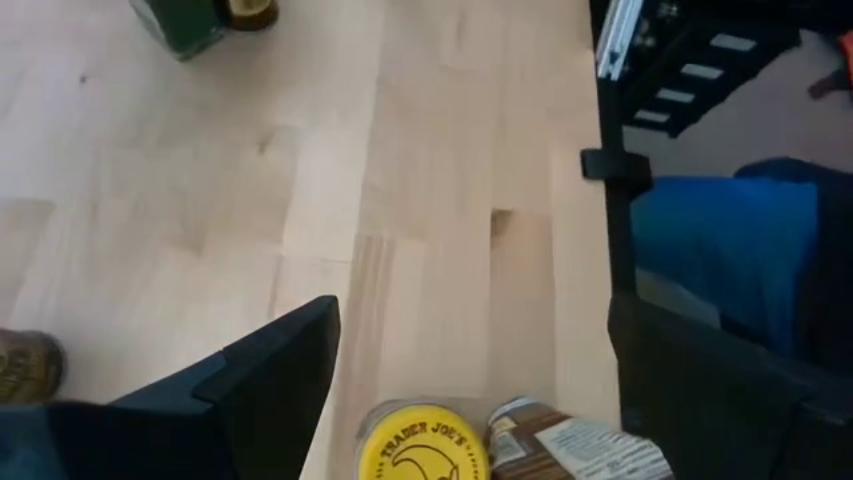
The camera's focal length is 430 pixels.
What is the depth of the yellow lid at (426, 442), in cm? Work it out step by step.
Physical span ~ 4.3 cm
Edges: (364, 442), (480, 442)
Span in the image = 480 - 364 = 116 px
Distance from the camera = focal length * physical span / span in the image = 430 * 4.3 / 116 = 15.9 cm
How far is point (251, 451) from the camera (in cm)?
6.9
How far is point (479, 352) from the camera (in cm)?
27.9
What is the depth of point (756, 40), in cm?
45.1
